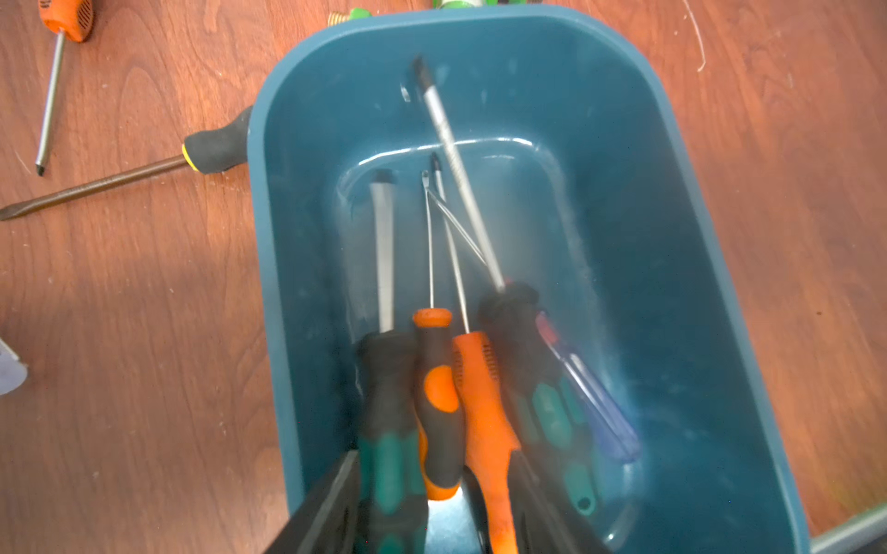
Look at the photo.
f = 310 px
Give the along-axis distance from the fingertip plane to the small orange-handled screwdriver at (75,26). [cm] approx. 14.7 cm
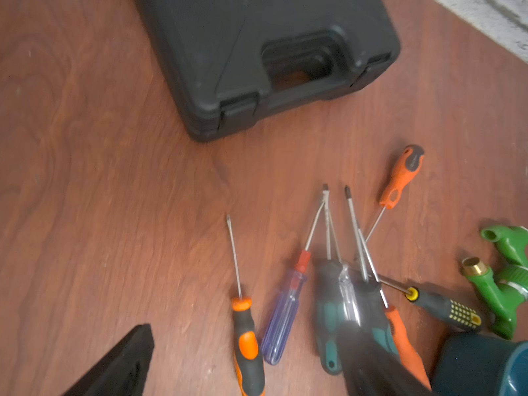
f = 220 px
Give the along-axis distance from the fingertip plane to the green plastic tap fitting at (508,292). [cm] approx. 14.5 cm
